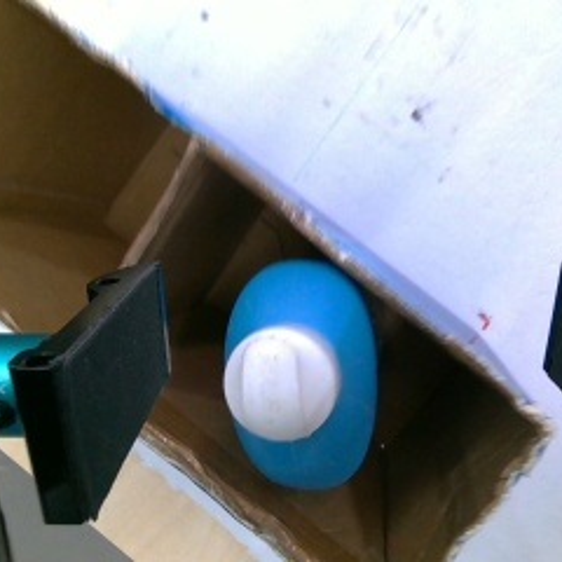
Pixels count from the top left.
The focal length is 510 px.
Actual length of the blue bottle, please. No need to be exact.
3 in
